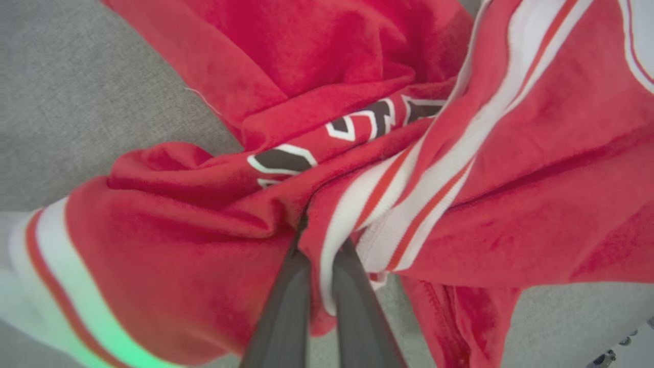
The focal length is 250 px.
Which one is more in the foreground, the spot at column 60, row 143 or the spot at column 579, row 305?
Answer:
The spot at column 60, row 143.
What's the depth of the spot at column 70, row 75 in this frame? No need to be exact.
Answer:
127 millimeters.
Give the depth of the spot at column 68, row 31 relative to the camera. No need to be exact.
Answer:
127 millimeters.
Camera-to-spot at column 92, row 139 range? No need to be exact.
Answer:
127 millimeters.
